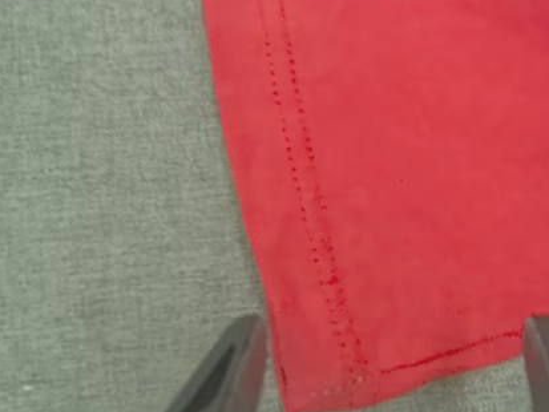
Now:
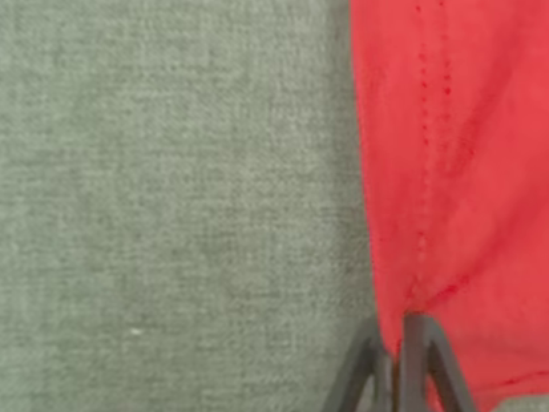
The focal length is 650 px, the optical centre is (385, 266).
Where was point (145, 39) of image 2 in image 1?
[26, 149]
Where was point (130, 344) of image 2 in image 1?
[25, 399]
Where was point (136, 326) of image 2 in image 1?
[28, 383]
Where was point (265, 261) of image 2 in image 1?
[133, 319]
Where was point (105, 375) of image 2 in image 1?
out of view
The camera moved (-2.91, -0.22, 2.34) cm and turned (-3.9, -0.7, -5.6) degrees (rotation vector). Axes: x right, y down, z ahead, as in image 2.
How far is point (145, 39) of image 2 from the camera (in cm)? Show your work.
Match in image 1: (26, 149)
Lens distortion: small
Corrected for the turn = (26, 149) rotated by (3.9, 0.7, 5.6) degrees = (46, 69)
Parallax in x = 46 - 145 = -99 px
Pixels from centre = 46 - 385 = -339 px
Depth = (focal length * move right - pixels from centre * move ahead) / parallax = (650 * (-2.91) - (-339) * 2.34) / (-99) = (-1891.5 - (-793.26)) / (-99) = -1098.24 / (-99) = 11.1 cm
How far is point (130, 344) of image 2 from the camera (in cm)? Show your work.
Match in image 1: (25, 399)
Lens distortion: small
Corrected for the turn = (25, 399) rotated by (3.9, 0.7, 5.6) degrees = (30, 318)
Parallax in x = 30 - 130 = -100 px
Pixels from centre = 30 - 385 = -355 px
Depth = (focal length * move right - pixels from centre * move ahead) / parallax = (650 * (-2.91) - (-355) * 2.34) / (-100) = (-1891.5 - (-830.7)) / (-100) = -1060.8 / (-100) = 10.6 cm
